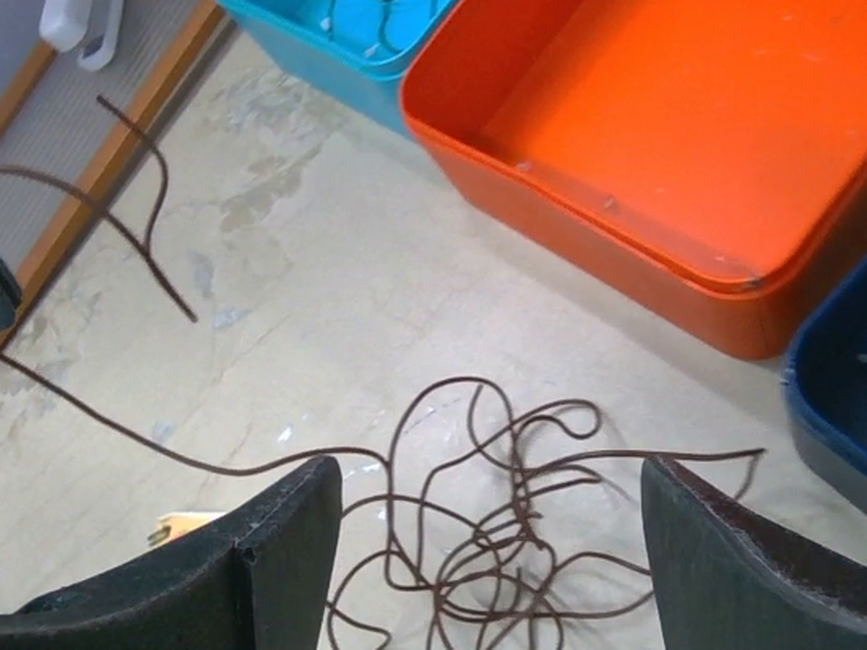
<question>Seen through the back of a slide of this image, which side holds the orange tray located at (700, 137), left or right? Answer in JSON.</question>
<answer>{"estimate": "left"}</answer>
<question>If the image is split into two equal columns numbered 0 and 1 from the right, which holds the orange tray located at (700, 137), column 1 or column 0? Answer in JSON.</question>
<answer>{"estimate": "column 0"}</answer>
